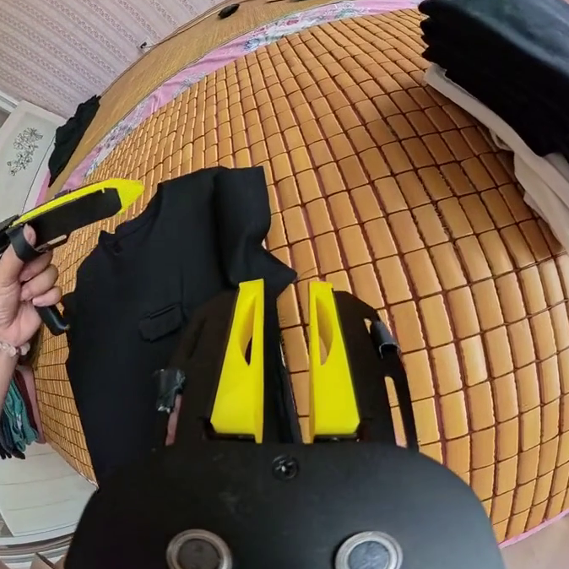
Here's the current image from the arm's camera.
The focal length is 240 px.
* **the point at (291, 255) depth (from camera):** 25.1 centimeters
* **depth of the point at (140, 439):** 28.4 centimeters
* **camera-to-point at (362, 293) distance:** 21.2 centimeters
